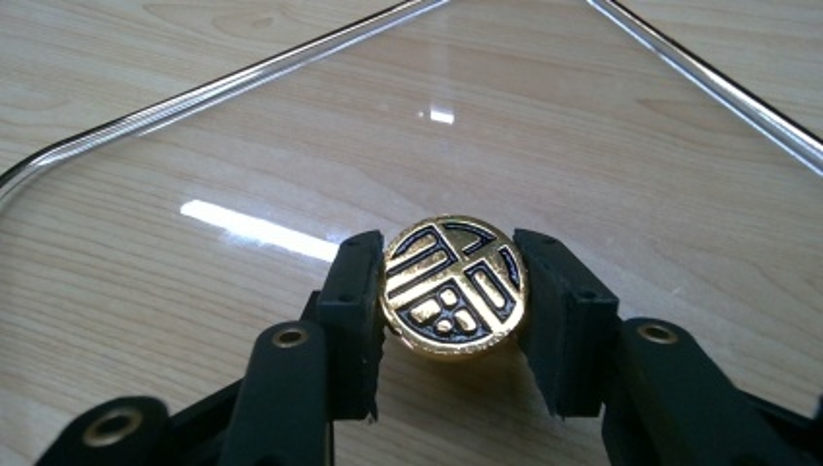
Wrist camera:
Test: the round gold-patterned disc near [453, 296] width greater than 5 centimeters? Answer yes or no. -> no
